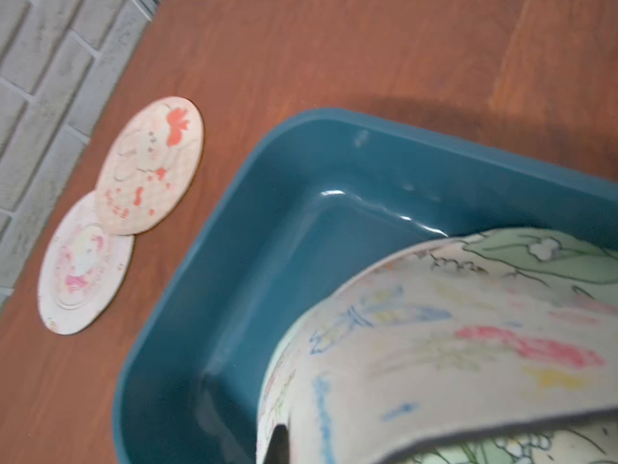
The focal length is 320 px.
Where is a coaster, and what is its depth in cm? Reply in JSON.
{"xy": [150, 165], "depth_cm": 38.9}
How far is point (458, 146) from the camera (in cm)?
16.2
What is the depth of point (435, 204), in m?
0.209
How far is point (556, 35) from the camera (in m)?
0.221
